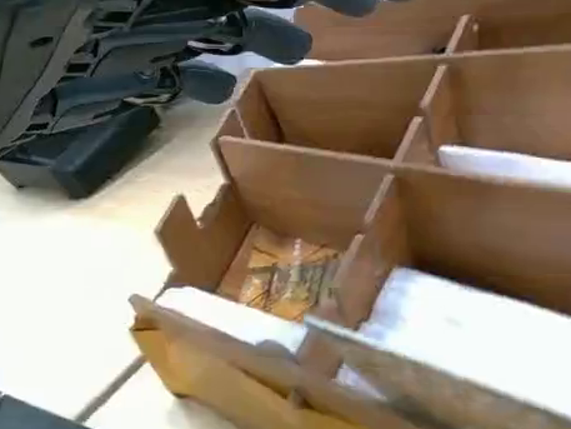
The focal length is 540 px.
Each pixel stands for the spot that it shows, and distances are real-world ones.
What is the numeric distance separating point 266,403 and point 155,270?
0.674ft

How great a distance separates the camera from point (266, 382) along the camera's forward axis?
191 millimetres

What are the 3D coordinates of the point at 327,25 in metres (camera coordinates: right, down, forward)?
(0.021, -0.091, 0.271)

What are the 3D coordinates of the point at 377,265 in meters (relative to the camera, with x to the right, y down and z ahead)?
(0.034, 0.019, 0.197)

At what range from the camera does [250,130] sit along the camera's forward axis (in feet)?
0.910

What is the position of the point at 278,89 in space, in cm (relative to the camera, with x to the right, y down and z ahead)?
(-0.4, -6.1, 27.2)

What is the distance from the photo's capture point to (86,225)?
49.2cm

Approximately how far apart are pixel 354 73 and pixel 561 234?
0.113 meters

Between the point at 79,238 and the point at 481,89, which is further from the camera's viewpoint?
the point at 79,238

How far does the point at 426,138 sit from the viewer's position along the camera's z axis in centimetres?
20.7

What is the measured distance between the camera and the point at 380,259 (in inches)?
7.76

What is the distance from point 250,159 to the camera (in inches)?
9.88

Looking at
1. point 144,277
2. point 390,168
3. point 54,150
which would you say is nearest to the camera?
point 390,168

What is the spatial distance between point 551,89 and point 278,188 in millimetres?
118

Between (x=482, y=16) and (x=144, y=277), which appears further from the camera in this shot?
(x=144, y=277)

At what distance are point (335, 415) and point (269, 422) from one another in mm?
52

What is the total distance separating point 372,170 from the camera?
0.204 m

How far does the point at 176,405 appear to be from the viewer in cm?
26.8

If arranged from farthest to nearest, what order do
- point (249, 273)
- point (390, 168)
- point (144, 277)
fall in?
point (144, 277), point (249, 273), point (390, 168)

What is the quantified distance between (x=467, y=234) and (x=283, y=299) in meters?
0.092

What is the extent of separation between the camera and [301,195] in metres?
0.243

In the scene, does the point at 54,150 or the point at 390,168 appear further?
the point at 54,150

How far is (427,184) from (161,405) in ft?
0.575
